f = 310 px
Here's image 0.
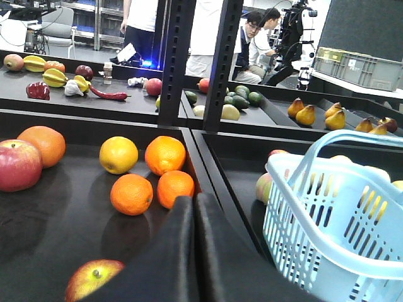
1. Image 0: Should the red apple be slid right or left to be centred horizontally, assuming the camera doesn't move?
right
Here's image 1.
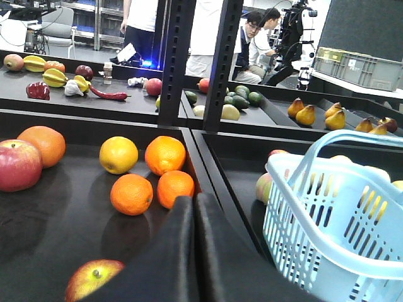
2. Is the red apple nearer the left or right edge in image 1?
left
